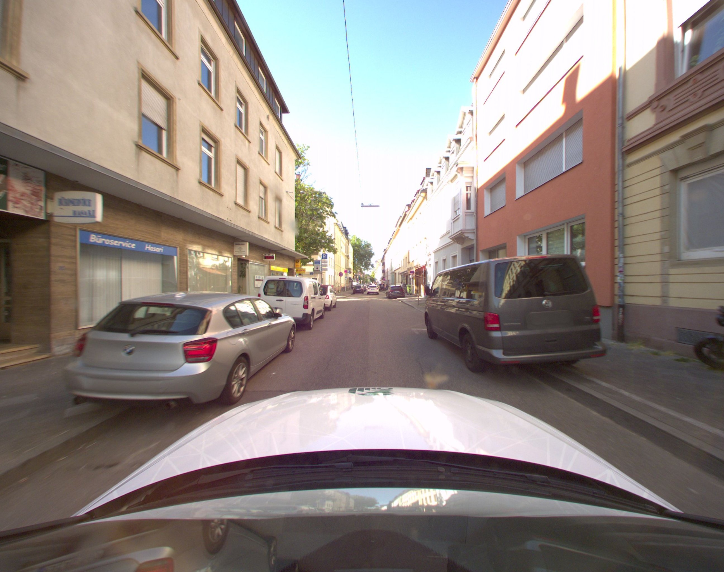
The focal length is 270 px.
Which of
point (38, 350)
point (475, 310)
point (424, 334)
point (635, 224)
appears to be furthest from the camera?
point (424, 334)

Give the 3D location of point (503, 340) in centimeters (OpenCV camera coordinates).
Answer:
(206, 84, 409)

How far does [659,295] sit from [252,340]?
7703 mm

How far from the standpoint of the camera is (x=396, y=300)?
2710 centimetres

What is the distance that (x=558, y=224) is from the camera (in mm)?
8469

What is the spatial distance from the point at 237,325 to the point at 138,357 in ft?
3.77

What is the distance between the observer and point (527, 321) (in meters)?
4.05

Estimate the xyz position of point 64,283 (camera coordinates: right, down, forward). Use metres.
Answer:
(-6.04, -0.03, 5.42)

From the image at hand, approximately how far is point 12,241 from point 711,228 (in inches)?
521

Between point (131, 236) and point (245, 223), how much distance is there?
664 cm

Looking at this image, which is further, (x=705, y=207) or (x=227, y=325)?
(x=705, y=207)

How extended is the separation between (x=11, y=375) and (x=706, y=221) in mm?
11889

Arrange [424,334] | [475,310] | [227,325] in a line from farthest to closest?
[424,334], [475,310], [227,325]

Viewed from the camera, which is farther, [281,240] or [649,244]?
[281,240]

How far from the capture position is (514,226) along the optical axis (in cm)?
1048

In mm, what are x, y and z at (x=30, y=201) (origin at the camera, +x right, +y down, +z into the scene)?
(-6025, -1458, 4844)

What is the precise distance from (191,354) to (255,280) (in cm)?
1229

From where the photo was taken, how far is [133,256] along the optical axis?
762 cm

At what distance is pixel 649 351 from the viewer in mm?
5196

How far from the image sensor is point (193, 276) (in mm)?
9673

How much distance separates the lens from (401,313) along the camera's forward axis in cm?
1428

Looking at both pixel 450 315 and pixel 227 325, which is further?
pixel 450 315

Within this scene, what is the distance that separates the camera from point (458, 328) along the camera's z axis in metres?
5.34
